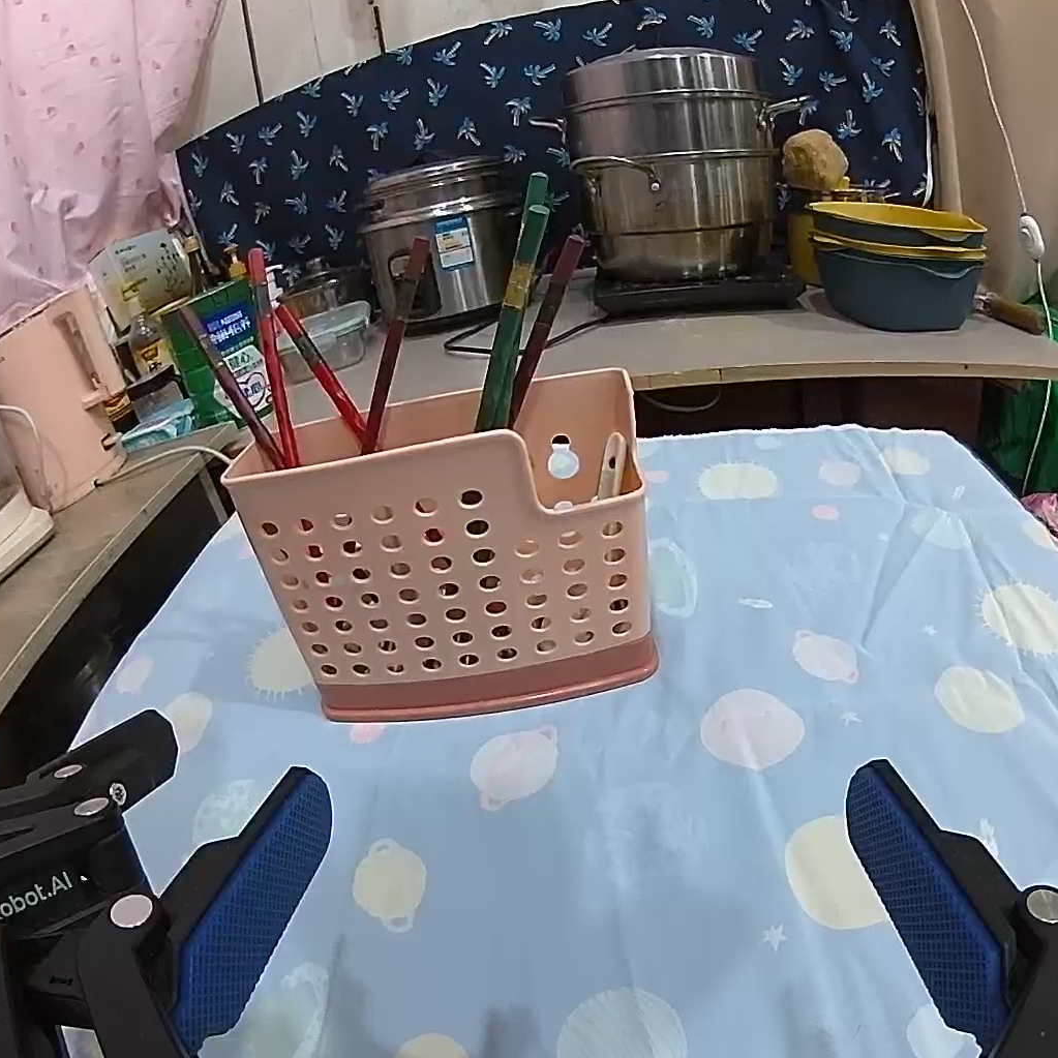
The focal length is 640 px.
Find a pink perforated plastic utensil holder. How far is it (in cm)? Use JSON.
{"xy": [428, 578], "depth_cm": 27.5}
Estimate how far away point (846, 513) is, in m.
0.421
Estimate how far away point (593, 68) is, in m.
0.605
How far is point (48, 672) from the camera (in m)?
0.497
